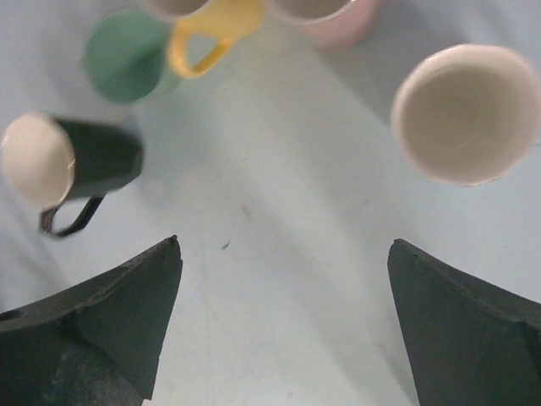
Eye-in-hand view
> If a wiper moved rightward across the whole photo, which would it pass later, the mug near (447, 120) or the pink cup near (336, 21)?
The mug
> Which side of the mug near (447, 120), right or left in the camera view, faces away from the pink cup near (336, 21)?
Right
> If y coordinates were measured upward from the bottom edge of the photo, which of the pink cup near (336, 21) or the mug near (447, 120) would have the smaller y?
The mug
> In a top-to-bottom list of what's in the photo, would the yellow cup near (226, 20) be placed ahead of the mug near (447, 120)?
Yes
